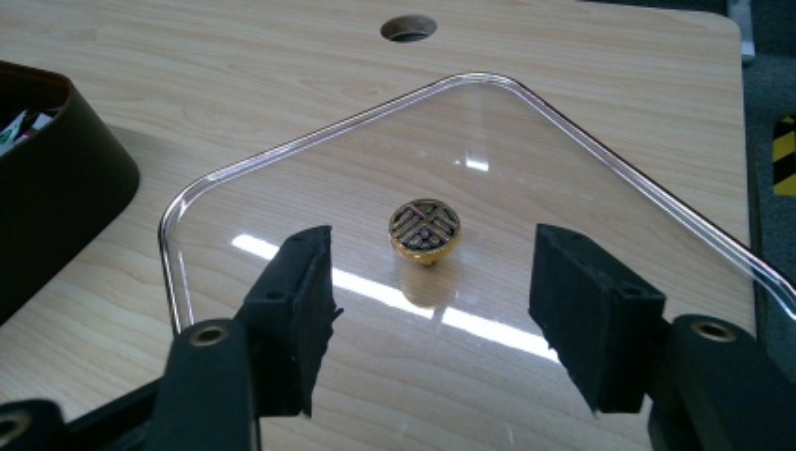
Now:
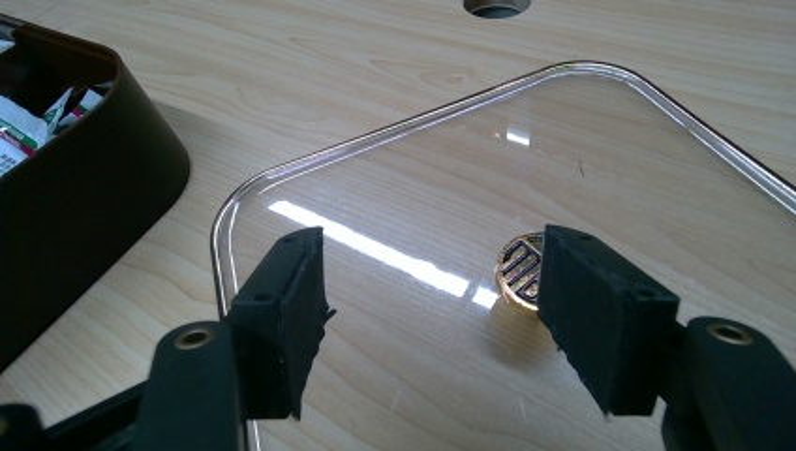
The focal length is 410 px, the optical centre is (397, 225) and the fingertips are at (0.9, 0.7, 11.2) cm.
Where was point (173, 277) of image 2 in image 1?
[126, 267]
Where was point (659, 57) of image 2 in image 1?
[535, 67]
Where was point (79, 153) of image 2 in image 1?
[32, 165]
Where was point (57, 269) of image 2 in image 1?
[15, 264]
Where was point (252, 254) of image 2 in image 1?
[196, 243]
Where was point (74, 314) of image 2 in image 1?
[32, 306]
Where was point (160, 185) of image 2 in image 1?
[111, 191]
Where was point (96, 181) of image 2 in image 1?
[51, 187]
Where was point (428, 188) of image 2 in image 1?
[346, 179]
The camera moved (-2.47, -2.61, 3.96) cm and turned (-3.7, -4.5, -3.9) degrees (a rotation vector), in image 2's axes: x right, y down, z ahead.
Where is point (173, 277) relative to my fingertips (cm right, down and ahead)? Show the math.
Match in image 1: (126, 267)
Lens distortion: small
With the camera's turn undone = (126, 267) rotated by (3.7, 4.5, 3.9) degrees = (170, 223)
Shift in y = 223 − 277 = -54 px
Pixels from centre = 223 − 225 = -2 px
Depth = (focal length × move down − pixels from centre × move ahead) ÷ shift = (410 × (-2.61) − (-2) × 3.96) ÷ (-54) = (-1070.1 − (-7.92)) ÷ (-54) = -1062.18 ÷ (-54) = 19.7 cm
Right of the camera = (x − centre x) × depth ÷ focal length = (173 − 397) × 19.7 ÷ 410 = -10.8 cm
Down from the camera = (y − centre y) × depth ÷ focal length = (277 − 225) × 19.7 ÷ 410 = 2.5 cm
Offset = (right, down, depth) − fingertips = (-10.8, 2.5, 19.7) − (0.9, 0.7, 11.2) = (-11.7, 1.8, 8.5) cm
If I closed now, would that point be between the fingertips? no
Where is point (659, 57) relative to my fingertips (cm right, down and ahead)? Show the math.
Match in image 1: (535, 67)
Lens distortion: small
With the camera's turn undone = (535, 67) rotated by (3.7, 4.5, 3.9) degrees = (588, 42)
Shift in x = 588 − 659 = -71 px
Pixels from centre = 588 − 397 = 191 px
Depth = (focal length × move right − pixels from centre × move ahead) ÷ shift = (410 × (-2.47) − 191 × 3.96) ÷ (-71) = (-1012.7 − 756.36) ÷ (-71) = -1769.06 ÷ (-71) = 24.9 cm
Right of the camera ≈ 16.1 cm
Down from the camera ≈ -10.3 cm
Offset = (right, down, depth) − fingertips = (16.1, -10.3, 24.9) − (0.9, 0.7, 11.2) = (15.2, -11.0, 13.7) cm
If I closed now, would that point be between the fingertips? no
